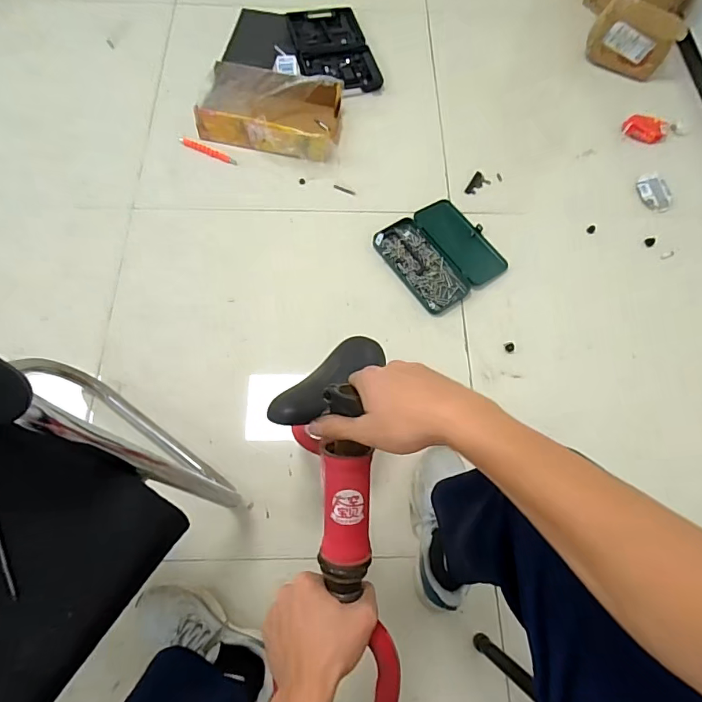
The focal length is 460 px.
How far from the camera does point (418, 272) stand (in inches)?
42.47

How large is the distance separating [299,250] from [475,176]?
0.50m

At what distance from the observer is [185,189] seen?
1.16m

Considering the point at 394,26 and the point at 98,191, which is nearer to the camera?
the point at 98,191

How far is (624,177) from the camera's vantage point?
4.006ft

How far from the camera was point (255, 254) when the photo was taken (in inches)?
42.80

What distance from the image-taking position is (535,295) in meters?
1.06

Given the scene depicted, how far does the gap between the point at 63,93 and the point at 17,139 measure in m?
0.20

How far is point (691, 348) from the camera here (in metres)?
1.02

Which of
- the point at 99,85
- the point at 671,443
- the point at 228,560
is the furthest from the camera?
the point at 99,85

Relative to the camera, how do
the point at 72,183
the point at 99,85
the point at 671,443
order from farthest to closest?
the point at 99,85 > the point at 72,183 > the point at 671,443

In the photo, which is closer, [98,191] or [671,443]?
[671,443]

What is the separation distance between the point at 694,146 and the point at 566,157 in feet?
1.10

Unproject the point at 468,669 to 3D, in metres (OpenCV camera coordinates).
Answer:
(0.205, 0.558, 0.805)

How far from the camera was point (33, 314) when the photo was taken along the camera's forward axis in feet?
3.31

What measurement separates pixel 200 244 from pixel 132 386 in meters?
0.36

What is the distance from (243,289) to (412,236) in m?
0.42

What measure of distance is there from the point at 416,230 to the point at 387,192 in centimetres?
14.1

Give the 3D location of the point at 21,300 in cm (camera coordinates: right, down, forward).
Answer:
(-71.7, -10.9, 99.9)

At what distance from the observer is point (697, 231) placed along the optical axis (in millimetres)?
1137

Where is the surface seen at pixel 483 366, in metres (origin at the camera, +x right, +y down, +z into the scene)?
(0.293, 0.035, 1.015)

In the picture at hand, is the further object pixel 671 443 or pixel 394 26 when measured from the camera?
pixel 394 26

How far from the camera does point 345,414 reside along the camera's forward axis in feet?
1.29
